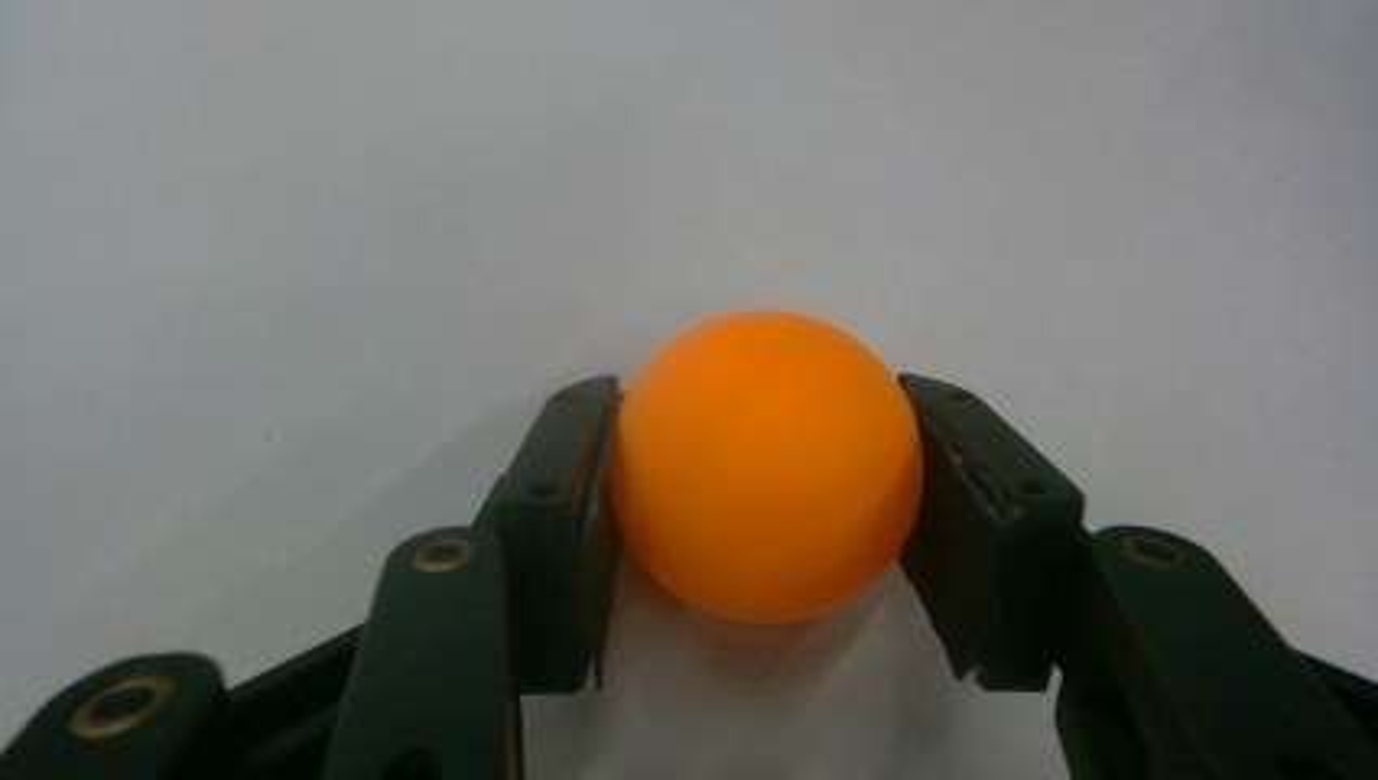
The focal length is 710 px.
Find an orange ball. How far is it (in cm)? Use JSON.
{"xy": [768, 463], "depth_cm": 6.6}
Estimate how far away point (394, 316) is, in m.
0.12
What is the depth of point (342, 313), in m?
0.12
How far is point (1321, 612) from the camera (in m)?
0.12
